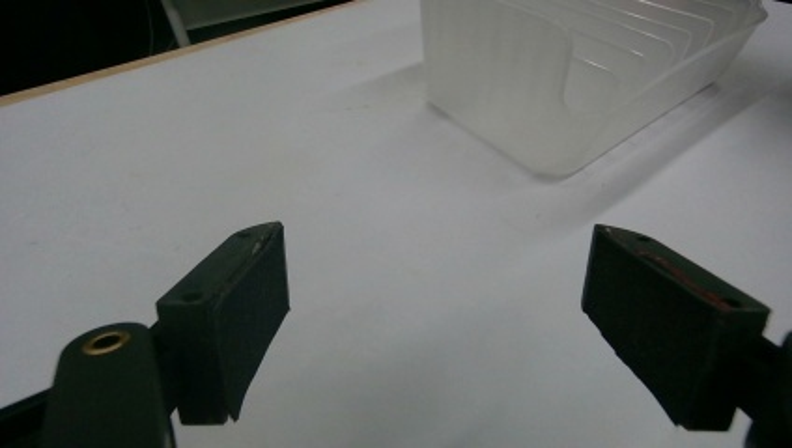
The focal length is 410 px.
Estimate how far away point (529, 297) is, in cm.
19.4
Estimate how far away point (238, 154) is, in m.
0.274
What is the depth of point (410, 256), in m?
0.212
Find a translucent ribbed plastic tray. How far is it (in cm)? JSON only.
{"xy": [557, 71], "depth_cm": 19.5}
